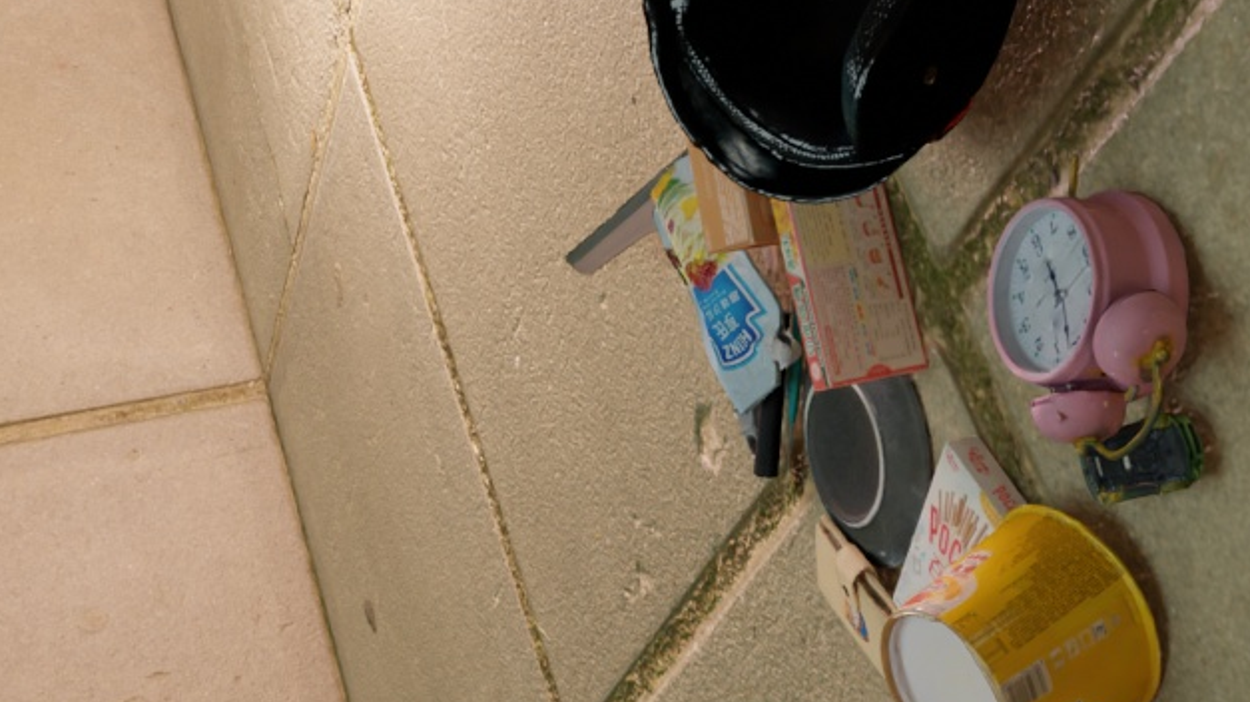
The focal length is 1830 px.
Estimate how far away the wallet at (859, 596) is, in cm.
131.5
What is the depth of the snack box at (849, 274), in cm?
123.0
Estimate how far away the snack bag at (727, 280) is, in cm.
139.7
